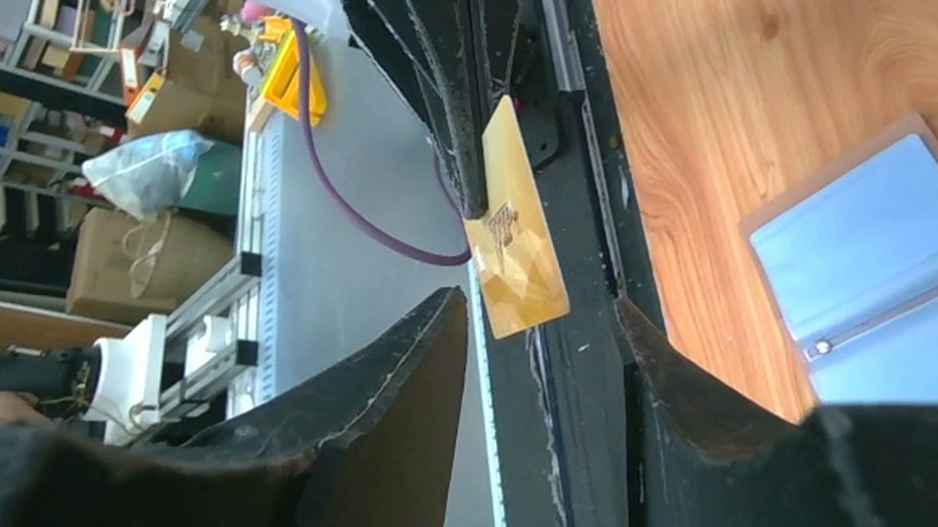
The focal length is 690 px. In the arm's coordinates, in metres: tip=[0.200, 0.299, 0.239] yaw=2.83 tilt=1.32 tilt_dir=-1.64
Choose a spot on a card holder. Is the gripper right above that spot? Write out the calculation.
Card holder: pixel (919, 324)
Spot straight below the gripper: (887, 390)
Offset right in the image ~ 0.018 m
Offset up in the image ~ 0.027 m
Image right, in the arm's axes = (cos(yaw), sin(yaw)) = (cos(2.83), sin(2.83)) = (-0.952, 0.307)
Image up, in the arm's axes = (-sin(yaw), cos(yaw)) = (-0.307, -0.952)
Move = offset right * image right + offset up * image up = 0.018 * (-0.952, 0.307) + 0.027 * (-0.307, -0.952) = (-0.025, -0.020) m
Goal = tip + move = (0.200, 0.299) + (-0.025, -0.020) = (0.175, 0.279) m
Length of the move = sqrt((-0.025)**2 + (-0.020)**2) = 0.032 m
Lined up (within 0.02 m)? 0.032 >= 0.02, so no
